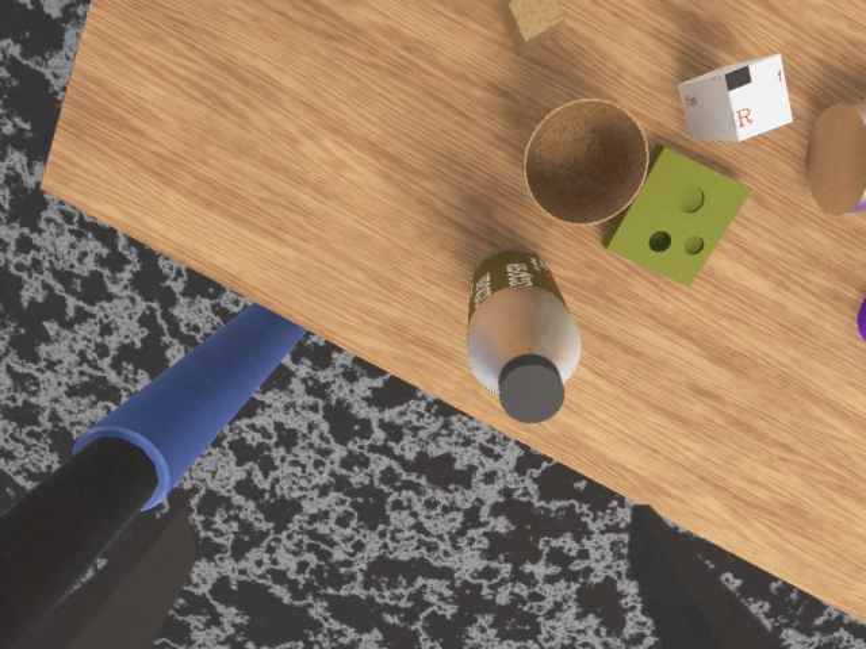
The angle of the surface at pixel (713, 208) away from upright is 90 degrees.
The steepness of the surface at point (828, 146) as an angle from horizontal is 90 degrees.
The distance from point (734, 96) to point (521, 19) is 124 mm.
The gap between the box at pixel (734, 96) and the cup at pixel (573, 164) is 45 mm.
